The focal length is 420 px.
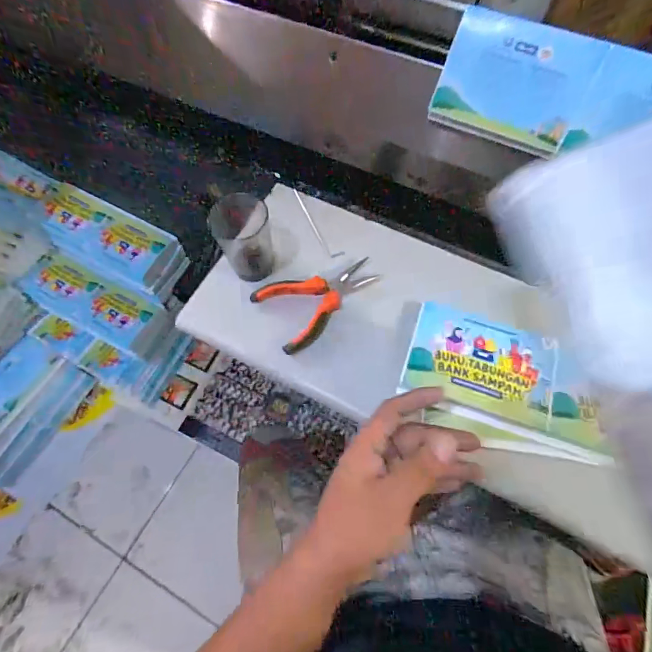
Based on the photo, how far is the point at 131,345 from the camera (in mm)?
1010

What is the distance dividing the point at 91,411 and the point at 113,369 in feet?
0.740

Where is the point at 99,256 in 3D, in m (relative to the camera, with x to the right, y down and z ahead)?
(-0.515, -0.158, 0.950)

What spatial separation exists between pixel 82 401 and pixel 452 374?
3.552 feet

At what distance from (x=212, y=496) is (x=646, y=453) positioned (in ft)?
3.419

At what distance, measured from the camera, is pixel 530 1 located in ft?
3.357

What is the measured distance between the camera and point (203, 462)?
43.71 inches

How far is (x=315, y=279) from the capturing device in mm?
518

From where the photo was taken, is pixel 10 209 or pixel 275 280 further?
pixel 10 209

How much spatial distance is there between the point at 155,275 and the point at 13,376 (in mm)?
466

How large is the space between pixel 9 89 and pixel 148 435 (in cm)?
85.2

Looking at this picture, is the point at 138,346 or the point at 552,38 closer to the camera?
the point at 552,38

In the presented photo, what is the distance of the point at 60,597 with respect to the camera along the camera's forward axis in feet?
3.312

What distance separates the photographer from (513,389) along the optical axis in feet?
1.482

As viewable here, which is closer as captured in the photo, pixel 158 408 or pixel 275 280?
pixel 275 280

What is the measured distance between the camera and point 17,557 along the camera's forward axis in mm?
1066

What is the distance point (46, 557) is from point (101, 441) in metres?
0.293

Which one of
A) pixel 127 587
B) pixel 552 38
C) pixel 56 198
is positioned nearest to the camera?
pixel 552 38

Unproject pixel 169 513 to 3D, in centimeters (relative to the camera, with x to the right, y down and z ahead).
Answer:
(-39.6, 47.3, 106.8)

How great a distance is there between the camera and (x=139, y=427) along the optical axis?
1.163 metres

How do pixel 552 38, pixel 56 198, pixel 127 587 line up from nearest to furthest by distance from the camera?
pixel 552 38
pixel 56 198
pixel 127 587

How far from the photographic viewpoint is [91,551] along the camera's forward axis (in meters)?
1.040

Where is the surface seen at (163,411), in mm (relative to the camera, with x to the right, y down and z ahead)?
(-455, 239, 1180)
